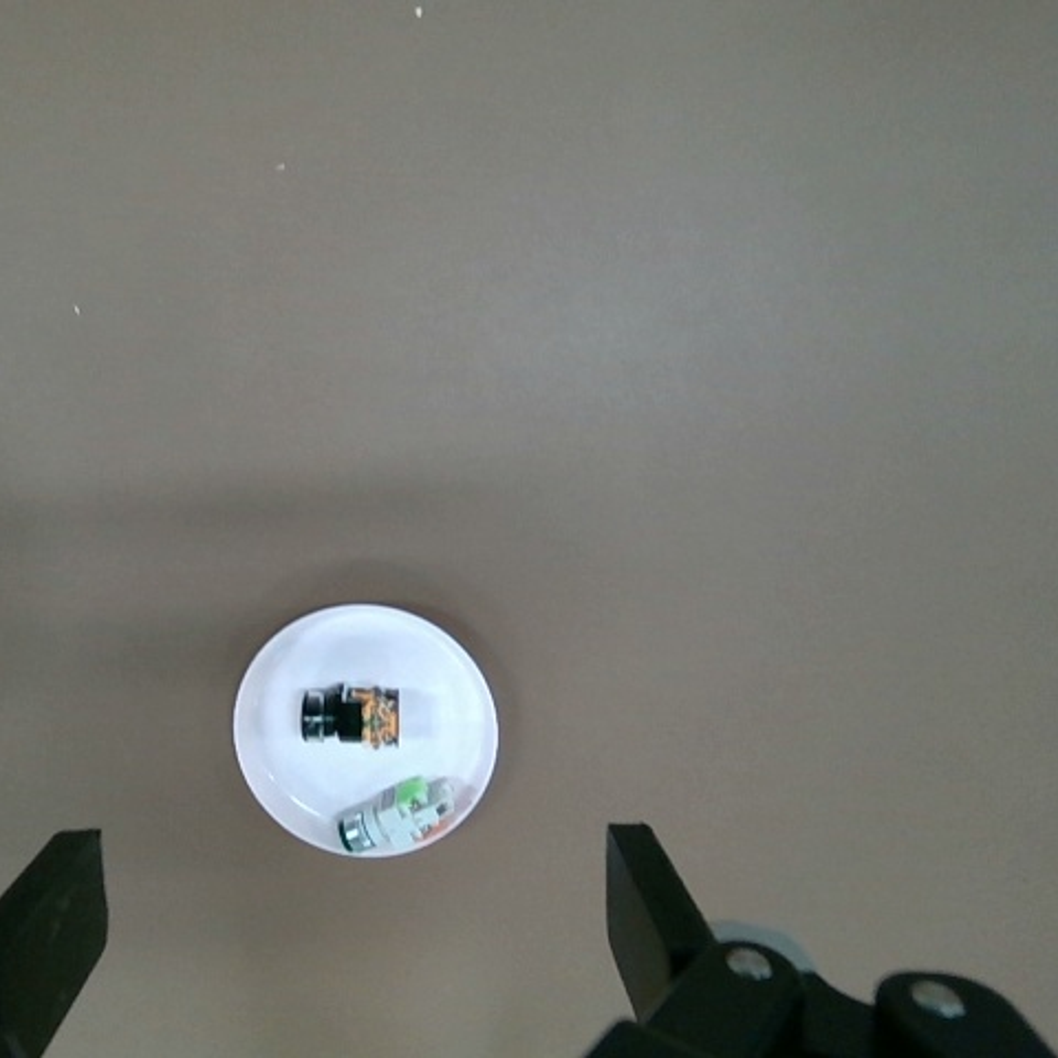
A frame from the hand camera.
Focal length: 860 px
**Question:** What's the depth to the orange switch? Reply in plain English.
**Answer:** 57.6 centimetres from the camera.

**Question:** How broad is the white plate? Reply in plain English.
**Answer:** 18.6 centimetres or so.

